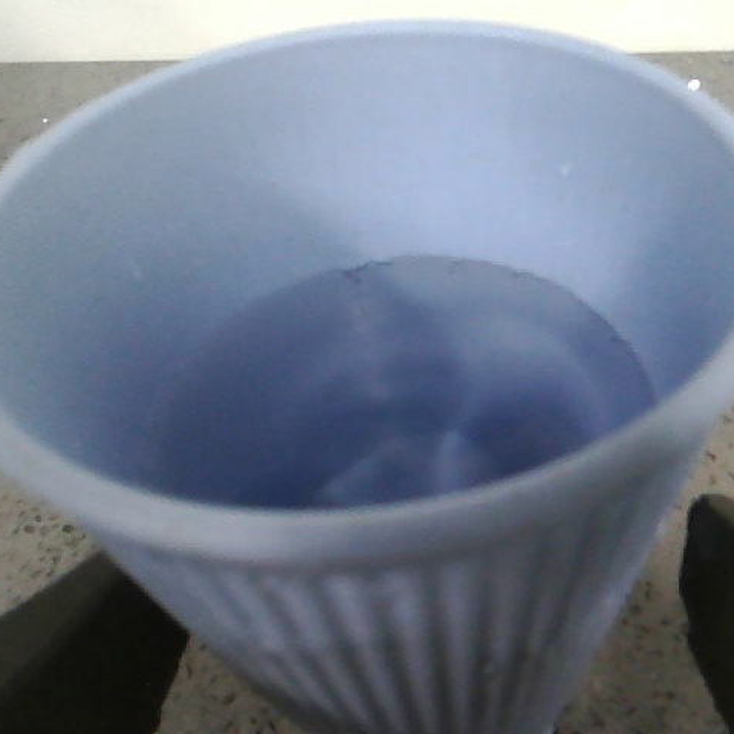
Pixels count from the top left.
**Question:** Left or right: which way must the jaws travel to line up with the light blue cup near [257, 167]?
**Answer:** Left

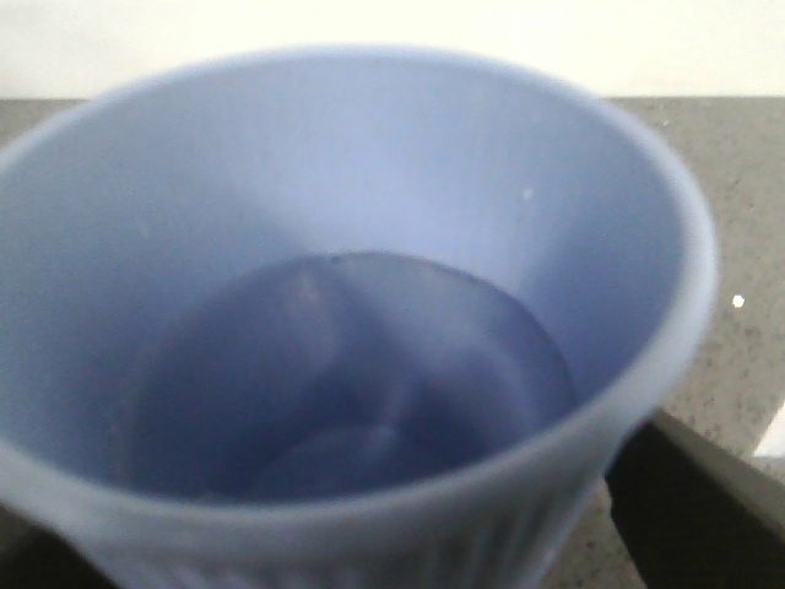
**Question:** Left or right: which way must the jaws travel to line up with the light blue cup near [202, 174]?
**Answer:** Left

